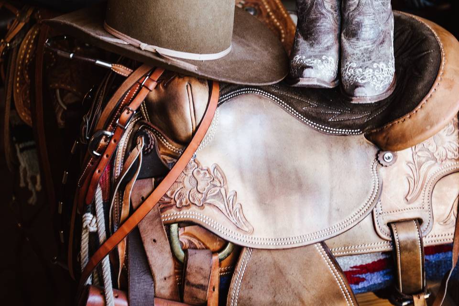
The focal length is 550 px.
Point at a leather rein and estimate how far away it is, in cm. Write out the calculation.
Position in the image: (166, 181)
Edge pixels: (80, 290), (213, 81)
Size in pixels = √((213 - 80)² + (290 - 81)²) = 248 px
True size ≈ 34.5 cm
Distance = focal length × true size / size in pixels = 550 × 34.5 / 248 = 76.5 cm
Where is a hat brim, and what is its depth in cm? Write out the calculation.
Position in the image: (229, 68)
Edge pixels: (46, 22), (287, 62)
Size in pixels = √((287 - 46)² + (62 - 22)²) = 244 px
True size ≈ 36.2 cm
Distance = focal length × true size / size in pixels = 550 × 36.2 / 244 = 81.6 cm
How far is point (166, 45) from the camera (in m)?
0.763
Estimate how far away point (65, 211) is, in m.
0.879
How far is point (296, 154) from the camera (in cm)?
82.7
